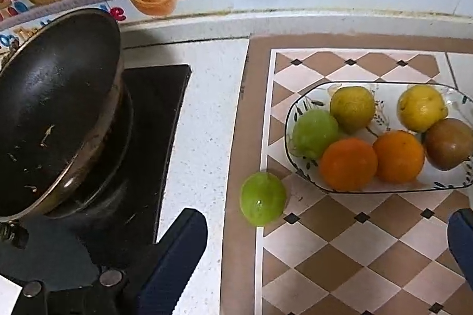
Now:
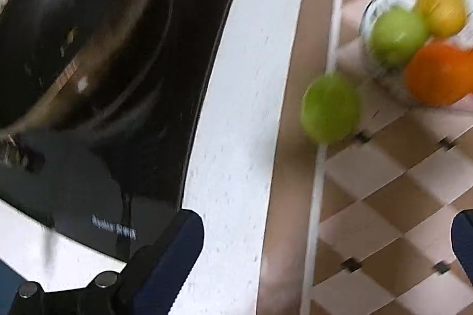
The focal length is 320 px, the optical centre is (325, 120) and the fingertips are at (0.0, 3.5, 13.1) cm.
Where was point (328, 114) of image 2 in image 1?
[260, 205]
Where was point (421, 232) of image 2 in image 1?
[345, 289]
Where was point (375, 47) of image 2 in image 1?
[295, 146]
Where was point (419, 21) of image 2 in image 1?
[330, 121]
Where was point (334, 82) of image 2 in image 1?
[264, 178]
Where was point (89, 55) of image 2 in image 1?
[74, 163]
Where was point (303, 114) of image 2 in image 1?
[241, 204]
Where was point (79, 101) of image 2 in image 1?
[66, 197]
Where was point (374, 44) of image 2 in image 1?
[294, 144]
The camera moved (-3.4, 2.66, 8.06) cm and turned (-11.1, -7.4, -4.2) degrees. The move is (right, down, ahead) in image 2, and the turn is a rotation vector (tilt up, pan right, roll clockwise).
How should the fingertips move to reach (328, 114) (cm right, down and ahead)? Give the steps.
Match in image 1: (260, 205)
Lens distortion: too large to triangulate
Depth by eye ≈ 27.3 cm
Right of the camera = (x − centre x) × depth ÷ focal length = (328 − 325) × 27.3 ÷ 320 = 0.3 cm
Down from the camera = (y − centre y) × depth ÷ focal length = (114 − 120) × 27.3 ÷ 320 = -0.5 cm
From the fingertips = (right, down, depth) − fingertips = (0.3, -0.5, 27.3) − (0.0, 3.5, 13.1) = (0.3, -4.0, 14.2) cm
Between the fingers? no
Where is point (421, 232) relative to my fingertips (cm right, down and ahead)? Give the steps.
Match in image 1: (345, 289)
Lens distortion: too large to triangulate
Depth by eye ≈ 27.7 cm
Right of the camera ≈ 9.0 cm
Down from the camera ≈ 10.5 cm
From the fingertips = (right, down, depth) − fingertips = (9.0, 10.5, 27.7) − (0.0, 3.5, 13.1) = (9.0, 7.0, 14.6) cm
Between the fingers? no
